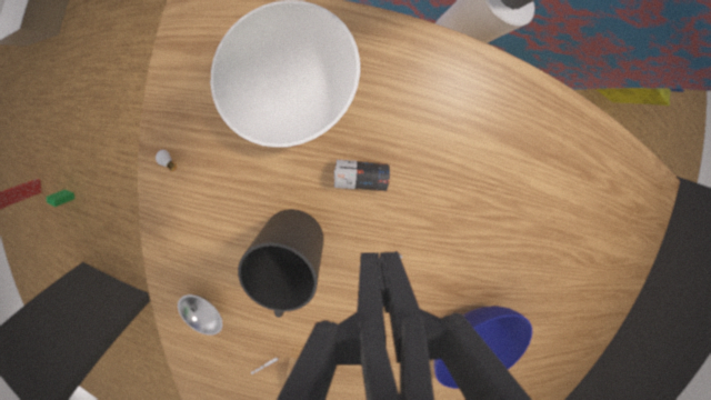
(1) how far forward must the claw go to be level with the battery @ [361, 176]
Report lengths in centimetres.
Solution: 17.1 centimetres
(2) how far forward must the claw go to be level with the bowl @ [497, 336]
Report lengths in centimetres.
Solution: 19.2 centimetres
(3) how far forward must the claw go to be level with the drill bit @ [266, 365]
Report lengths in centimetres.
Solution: 18.2 centimetres
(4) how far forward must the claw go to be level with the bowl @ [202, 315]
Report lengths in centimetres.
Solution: 18.2 centimetres
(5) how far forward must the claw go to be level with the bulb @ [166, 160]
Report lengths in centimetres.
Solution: 17.7 centimetres
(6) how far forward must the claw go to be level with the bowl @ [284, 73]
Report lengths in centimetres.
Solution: 19.9 centimetres
